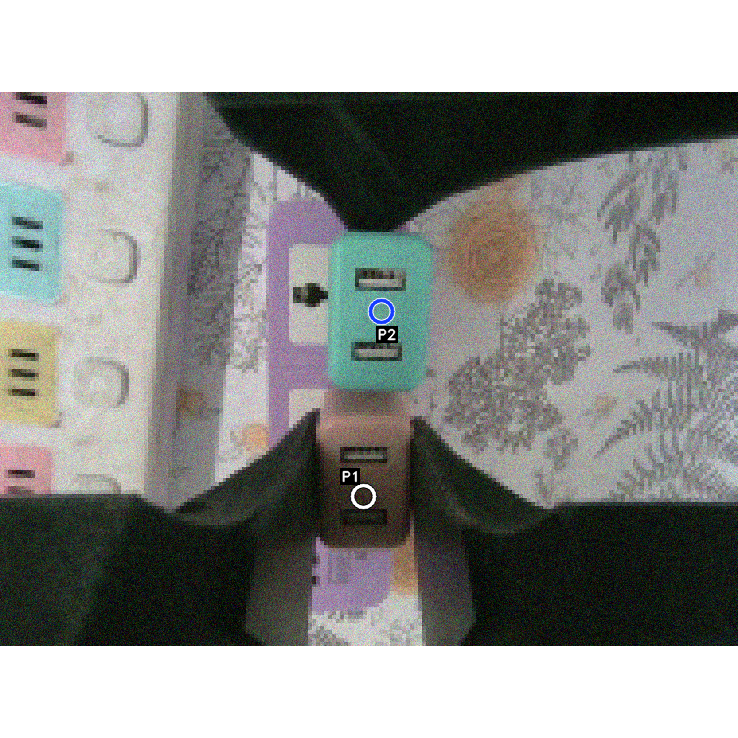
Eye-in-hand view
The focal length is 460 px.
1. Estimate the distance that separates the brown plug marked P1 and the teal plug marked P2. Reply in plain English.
approx 5.0 cm
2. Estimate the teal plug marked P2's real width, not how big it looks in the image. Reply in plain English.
2.6 cm wide.
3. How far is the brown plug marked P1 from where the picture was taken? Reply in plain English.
I'd say 12.2 cm.
